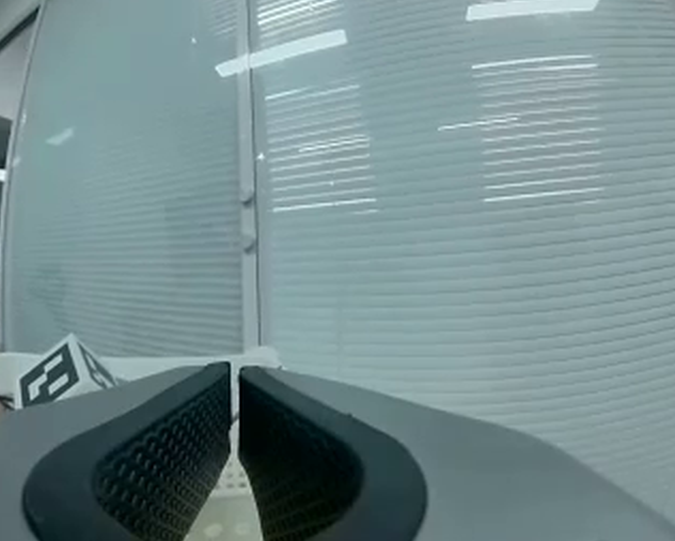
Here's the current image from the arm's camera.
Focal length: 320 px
Need depth of the spot at pixel <54, 90> from the camera. Use cm. Just the number.
72

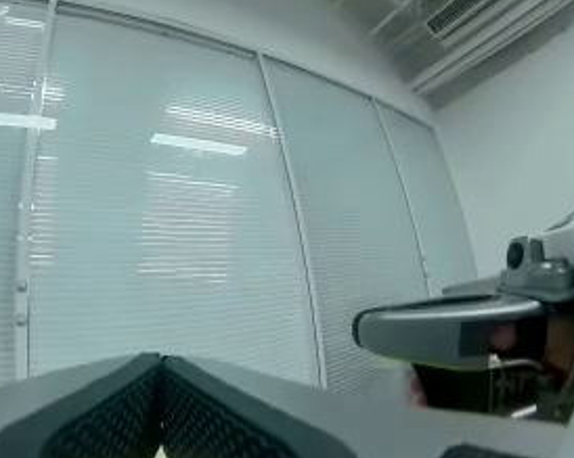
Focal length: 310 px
Need depth of the spot at pixel <204, 76> from the camera. Use cm. Just the number.
132

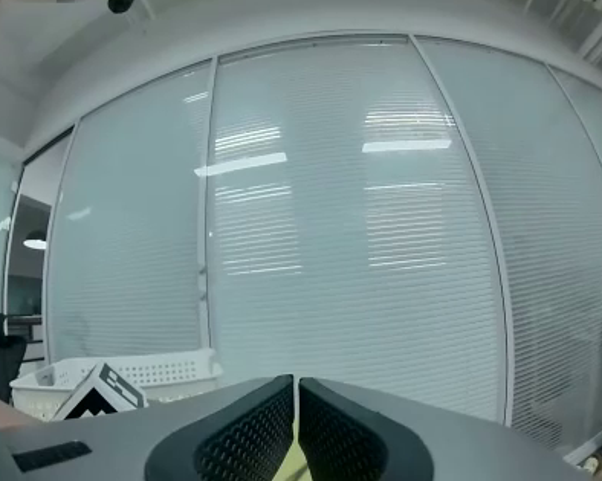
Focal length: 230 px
Need depth of the spot at pixel <207, 151> from the camera. Use cm. Just the number.
93

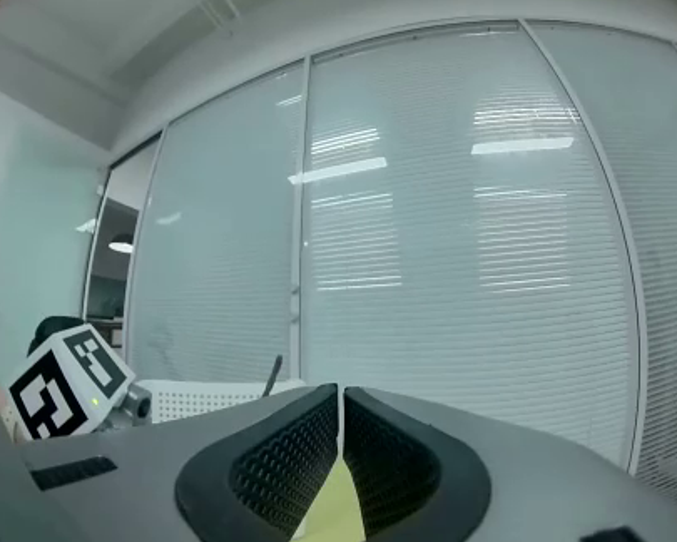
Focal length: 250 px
Need depth of the spot at pixel <127, 154> from the camera. Use cm. Just the number.
151

